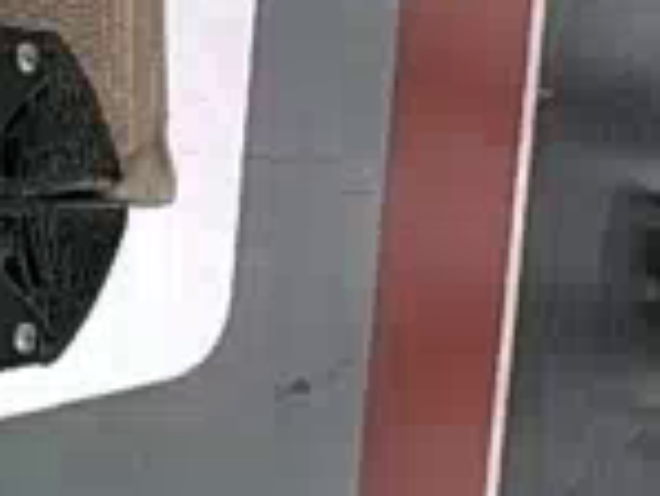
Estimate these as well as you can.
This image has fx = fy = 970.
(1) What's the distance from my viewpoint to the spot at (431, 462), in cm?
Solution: It's roughly 271.2 cm from the lens.
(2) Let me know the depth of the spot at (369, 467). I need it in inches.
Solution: 94.4 in from the camera.
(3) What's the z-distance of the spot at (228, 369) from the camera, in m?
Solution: Depth: 1.853 m.
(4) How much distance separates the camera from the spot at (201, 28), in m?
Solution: Close to 0.486 m.
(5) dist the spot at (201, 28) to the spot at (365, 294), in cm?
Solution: About 180.2 cm.
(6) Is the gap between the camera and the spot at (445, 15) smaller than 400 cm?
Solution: Yes
